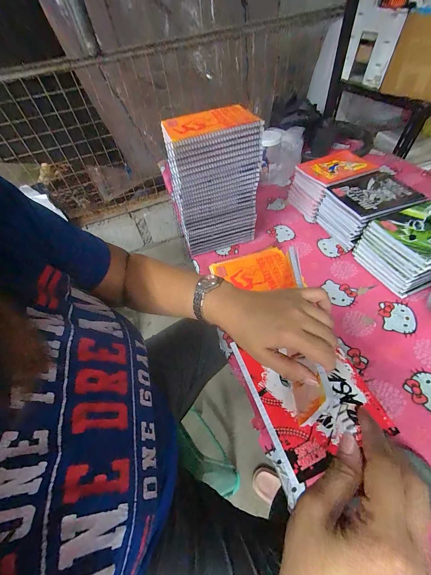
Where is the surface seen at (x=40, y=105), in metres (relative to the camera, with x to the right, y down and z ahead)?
(-0.628, -0.655, 0.842)

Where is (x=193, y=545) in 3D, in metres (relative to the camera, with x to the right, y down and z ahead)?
(-0.032, 0.384, 0.349)

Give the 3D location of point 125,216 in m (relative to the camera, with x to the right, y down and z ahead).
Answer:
(-0.473, -0.375, 1.234)

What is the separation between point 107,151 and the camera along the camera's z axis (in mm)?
1018

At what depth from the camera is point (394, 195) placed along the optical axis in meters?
0.598

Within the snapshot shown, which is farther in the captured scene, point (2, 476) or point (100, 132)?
point (100, 132)

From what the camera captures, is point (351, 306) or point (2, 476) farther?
point (351, 306)

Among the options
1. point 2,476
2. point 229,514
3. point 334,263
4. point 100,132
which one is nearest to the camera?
point 2,476

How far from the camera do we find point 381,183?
634mm

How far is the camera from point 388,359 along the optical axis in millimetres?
466

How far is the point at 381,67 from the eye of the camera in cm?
91.1

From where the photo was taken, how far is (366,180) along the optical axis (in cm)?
65.3

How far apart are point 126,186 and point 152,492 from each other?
122.3 centimetres

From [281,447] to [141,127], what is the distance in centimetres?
129.5

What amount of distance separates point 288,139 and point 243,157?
1.704 feet

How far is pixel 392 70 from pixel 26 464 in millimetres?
1322

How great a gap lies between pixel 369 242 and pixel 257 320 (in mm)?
490

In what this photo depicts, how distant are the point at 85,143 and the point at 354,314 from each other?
117.8cm

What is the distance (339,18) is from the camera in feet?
3.022

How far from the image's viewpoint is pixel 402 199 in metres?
0.588

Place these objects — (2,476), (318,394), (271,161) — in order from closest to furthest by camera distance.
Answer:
1. (2,476)
2. (318,394)
3. (271,161)

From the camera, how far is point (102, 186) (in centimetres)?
112.9

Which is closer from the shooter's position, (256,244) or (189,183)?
(189,183)
